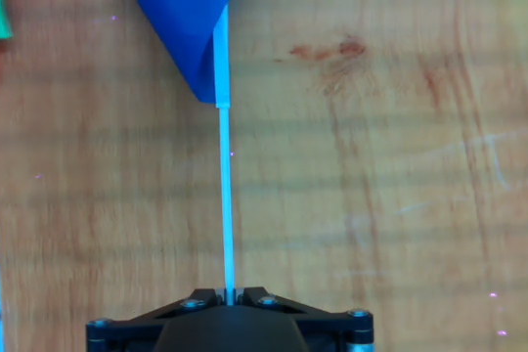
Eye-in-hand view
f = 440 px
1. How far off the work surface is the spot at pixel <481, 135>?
about 0cm
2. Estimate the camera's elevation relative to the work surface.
about 30cm
